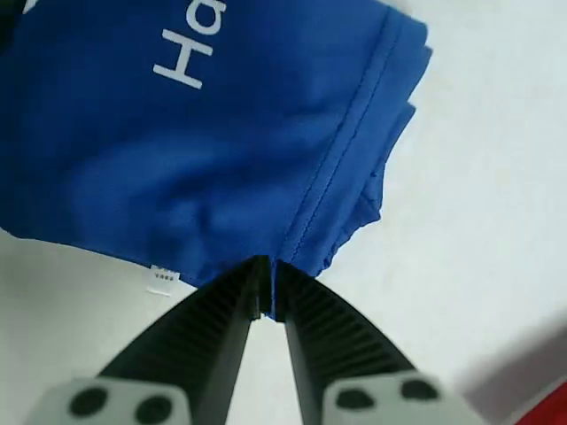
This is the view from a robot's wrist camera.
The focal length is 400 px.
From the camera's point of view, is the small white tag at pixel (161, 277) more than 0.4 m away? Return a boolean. false
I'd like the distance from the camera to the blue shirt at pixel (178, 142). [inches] 6.6 in
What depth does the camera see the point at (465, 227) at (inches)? 7.6 in
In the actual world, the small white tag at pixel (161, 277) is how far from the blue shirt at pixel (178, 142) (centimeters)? 7.2 cm
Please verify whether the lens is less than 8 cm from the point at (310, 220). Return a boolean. false
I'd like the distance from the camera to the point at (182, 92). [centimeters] 16.9 cm
